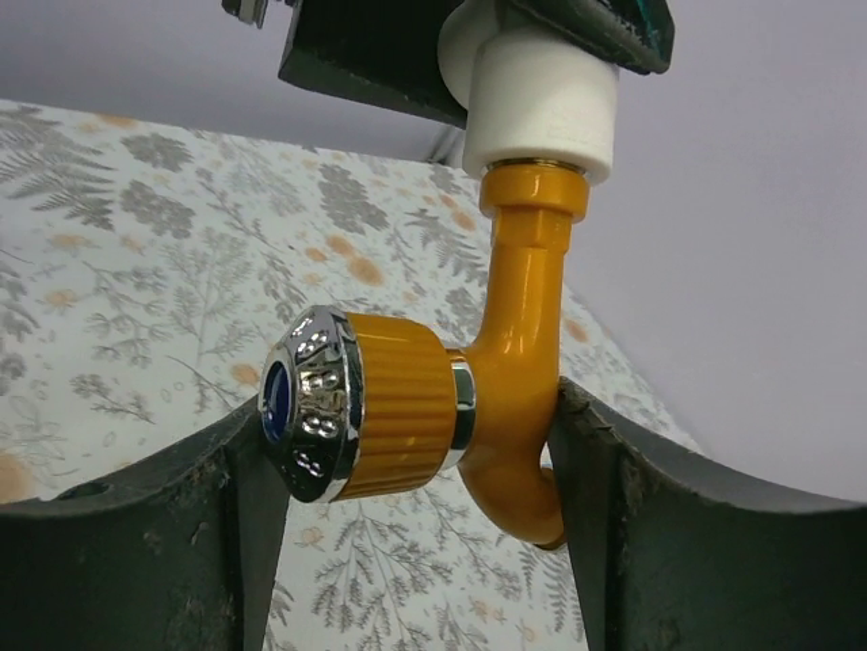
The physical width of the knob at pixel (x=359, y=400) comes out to 5 centimetres.
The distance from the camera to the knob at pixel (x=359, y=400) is 10 centimetres.
